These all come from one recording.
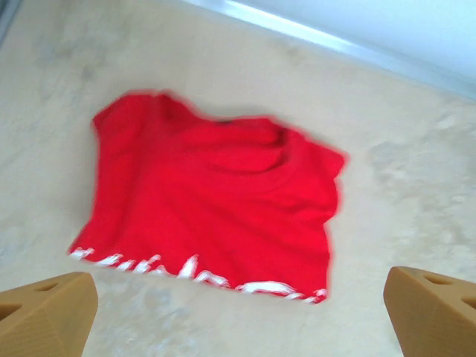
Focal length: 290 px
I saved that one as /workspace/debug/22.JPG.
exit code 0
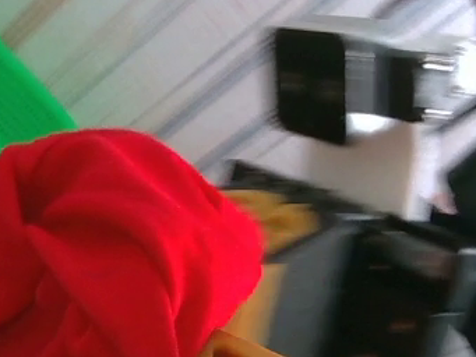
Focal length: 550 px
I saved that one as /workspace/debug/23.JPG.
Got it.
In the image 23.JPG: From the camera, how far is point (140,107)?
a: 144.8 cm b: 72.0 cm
b
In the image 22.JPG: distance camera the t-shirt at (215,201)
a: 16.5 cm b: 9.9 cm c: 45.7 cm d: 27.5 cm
d
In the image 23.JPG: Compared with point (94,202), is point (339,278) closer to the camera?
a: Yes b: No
b
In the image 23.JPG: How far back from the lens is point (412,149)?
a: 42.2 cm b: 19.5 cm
b
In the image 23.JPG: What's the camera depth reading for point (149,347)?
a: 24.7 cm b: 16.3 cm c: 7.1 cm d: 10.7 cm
c
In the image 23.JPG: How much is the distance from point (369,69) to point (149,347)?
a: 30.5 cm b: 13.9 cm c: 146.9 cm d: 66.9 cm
b
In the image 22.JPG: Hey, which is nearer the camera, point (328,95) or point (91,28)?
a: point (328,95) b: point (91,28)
b
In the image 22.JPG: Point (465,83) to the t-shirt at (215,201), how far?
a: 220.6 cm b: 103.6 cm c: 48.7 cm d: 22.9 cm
c
